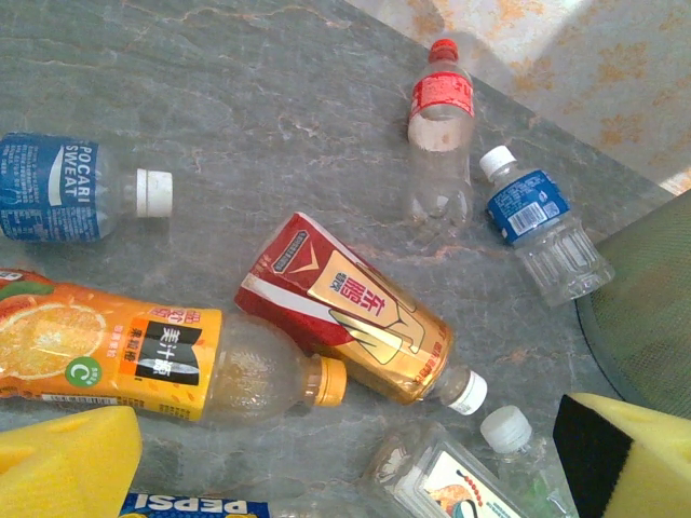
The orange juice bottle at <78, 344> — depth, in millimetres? 203 millimetres, roughly.
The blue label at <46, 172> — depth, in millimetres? 230 millimetres, roughly.
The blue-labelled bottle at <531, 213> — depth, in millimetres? 381 millimetres, roughly.
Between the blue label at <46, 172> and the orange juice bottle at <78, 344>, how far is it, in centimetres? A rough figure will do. Just about 10 centimetres.
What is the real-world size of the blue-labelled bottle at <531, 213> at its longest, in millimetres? I'd guess 159 millimetres.
